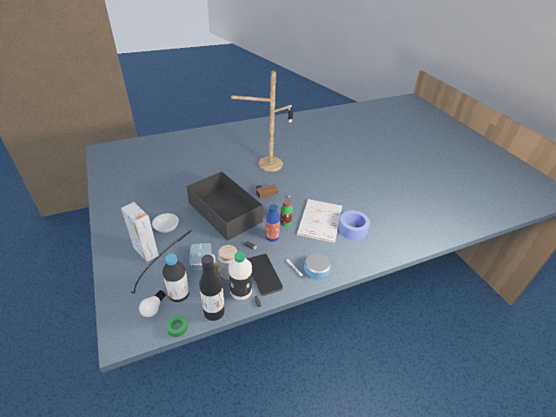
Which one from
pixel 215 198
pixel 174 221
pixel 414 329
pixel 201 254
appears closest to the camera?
pixel 201 254

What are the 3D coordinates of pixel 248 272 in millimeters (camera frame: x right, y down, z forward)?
(-85, 180, 1040)

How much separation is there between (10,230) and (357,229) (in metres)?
2.187

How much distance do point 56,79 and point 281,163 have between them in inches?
51.64

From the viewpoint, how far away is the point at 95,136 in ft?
7.250

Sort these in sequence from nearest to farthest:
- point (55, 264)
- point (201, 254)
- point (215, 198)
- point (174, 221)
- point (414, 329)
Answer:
point (201, 254) < point (174, 221) < point (215, 198) < point (414, 329) < point (55, 264)

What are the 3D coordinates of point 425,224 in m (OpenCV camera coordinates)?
(0.556, 0.061, 1.392)

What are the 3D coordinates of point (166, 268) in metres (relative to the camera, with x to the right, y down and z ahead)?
(-0.308, 0.166, 1.016)

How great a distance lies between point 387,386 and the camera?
5.448ft

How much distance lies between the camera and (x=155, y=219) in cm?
131.4

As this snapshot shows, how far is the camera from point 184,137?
1.799 meters

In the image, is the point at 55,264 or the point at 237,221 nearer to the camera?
the point at 237,221

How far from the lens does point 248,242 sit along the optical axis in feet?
4.161

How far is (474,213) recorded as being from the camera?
1.453 meters

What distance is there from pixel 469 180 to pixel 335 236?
0.743 metres

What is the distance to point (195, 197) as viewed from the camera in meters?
1.357

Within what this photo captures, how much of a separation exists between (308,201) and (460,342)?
111.7 centimetres

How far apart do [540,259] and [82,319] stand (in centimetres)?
228.5

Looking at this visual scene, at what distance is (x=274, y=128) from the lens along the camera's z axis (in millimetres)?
1906

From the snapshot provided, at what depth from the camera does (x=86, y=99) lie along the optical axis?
2060 millimetres

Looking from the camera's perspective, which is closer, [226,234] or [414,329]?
[226,234]

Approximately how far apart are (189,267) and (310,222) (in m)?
0.463
